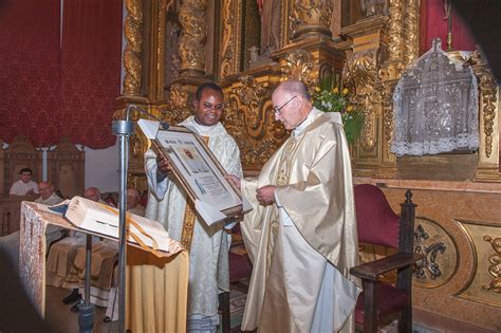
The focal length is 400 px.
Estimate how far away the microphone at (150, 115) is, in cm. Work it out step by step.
Edge pixels: (125, 111), (169, 122)
Physical size across the view: about 16.1 cm
Apparent size = sqrt((169 - 125)^2 + (122 - 111)^2) = 45 px
Depth = focal length * physical size / apparent size = 400 * 16.1 / 45 = 143.1 cm
